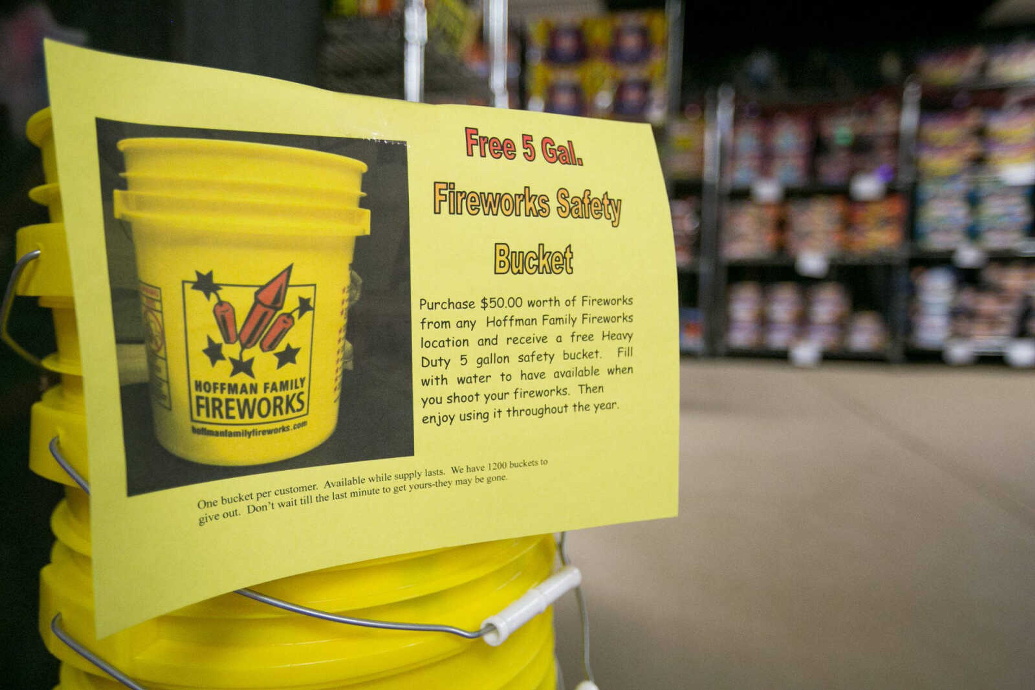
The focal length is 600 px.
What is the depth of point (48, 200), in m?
0.372
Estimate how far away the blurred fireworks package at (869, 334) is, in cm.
333.6
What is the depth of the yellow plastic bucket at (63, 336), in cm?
37.9
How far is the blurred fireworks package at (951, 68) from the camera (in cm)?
321.9
